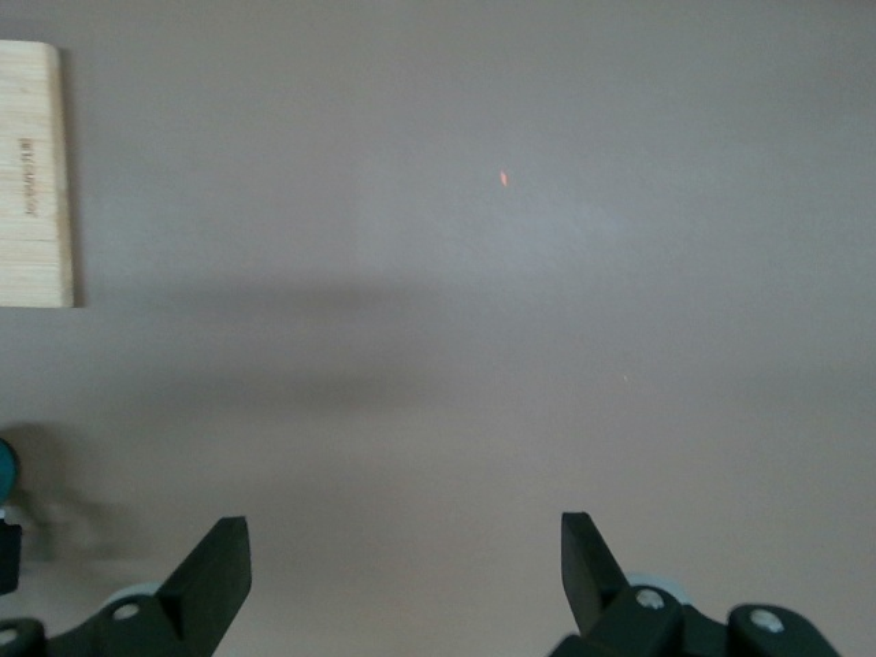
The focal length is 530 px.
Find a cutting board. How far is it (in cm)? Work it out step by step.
Position in the image: (34, 222)
Edges: (36, 43), (36, 305)
Size in the image = 305 - 43 = 262 px
Physical size ≈ 23.5 cm
Depth = focal length × physical size / size in the image = 530 × 23.5 / 262 = 47.5 cm
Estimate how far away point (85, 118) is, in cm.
49.1
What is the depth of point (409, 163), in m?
0.50
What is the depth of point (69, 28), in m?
0.48
